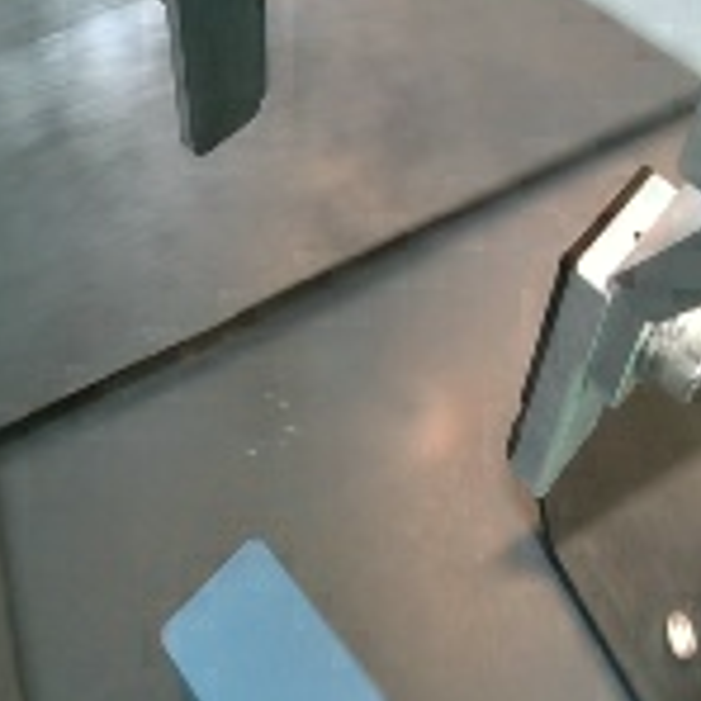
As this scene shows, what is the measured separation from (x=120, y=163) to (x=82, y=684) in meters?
0.176

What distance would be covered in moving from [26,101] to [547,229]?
0.263 metres

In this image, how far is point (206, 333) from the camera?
36.8 centimetres

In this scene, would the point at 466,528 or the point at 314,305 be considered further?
the point at 314,305

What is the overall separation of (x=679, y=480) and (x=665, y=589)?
0.041 metres

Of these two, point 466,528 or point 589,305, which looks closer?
point 589,305

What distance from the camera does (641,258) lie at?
0.338 ft

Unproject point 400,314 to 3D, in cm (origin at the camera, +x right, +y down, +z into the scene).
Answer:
(2.4, -1.3, 37.3)

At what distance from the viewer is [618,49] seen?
1.403 ft

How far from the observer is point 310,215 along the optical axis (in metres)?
0.373

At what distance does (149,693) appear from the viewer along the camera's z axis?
0.902 feet

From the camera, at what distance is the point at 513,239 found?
0.399 meters

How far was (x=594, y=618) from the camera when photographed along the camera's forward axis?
0.282 meters

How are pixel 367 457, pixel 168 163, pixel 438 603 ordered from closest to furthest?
pixel 438 603 → pixel 367 457 → pixel 168 163

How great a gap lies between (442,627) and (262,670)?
5.09 inches

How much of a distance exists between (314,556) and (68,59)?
20.3cm

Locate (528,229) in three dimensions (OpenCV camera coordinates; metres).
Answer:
(0.094, -0.048, 0.403)

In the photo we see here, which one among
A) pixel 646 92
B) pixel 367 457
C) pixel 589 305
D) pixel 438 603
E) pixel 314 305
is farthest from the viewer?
pixel 646 92

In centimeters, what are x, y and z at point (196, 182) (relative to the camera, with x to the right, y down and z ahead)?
(-7.4, -6.0, 35.6)

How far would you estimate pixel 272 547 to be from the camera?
307mm

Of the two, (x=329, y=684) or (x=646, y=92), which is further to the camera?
(x=646, y=92)

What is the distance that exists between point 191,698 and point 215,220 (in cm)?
21.3

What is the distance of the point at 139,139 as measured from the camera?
348 millimetres
